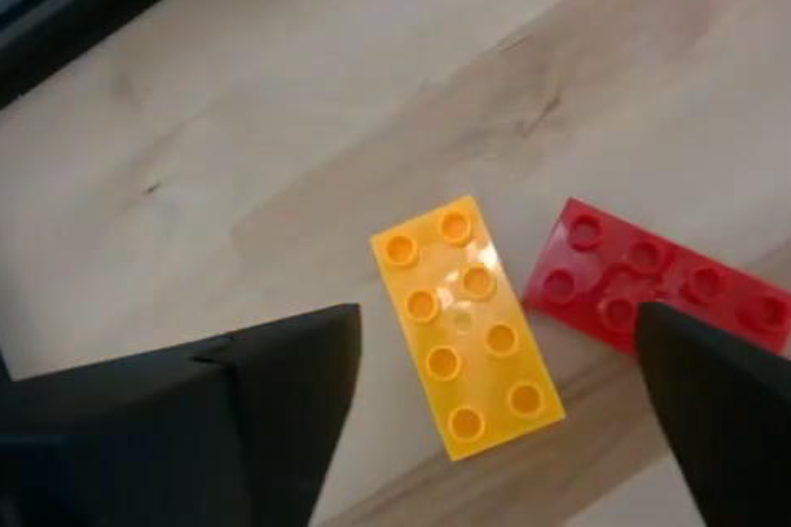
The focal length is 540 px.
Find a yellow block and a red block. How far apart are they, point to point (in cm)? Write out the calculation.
Yellow block: at (466, 326), depth ~ 14.4 cm
Red block: at (661, 276), depth ~ 14.1 cm
Gap across the image ~ 5.3 cm
Depth gap = 14.4 - 14.1 = 0.3 cm
Total distance = sqrt(gap across the image**2 + depth gap**2) = sqrt(5.3**2 + 0.3**2) = 5.3 cm
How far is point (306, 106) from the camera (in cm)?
18.6
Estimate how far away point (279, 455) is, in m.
0.07
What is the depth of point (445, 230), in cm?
15.1
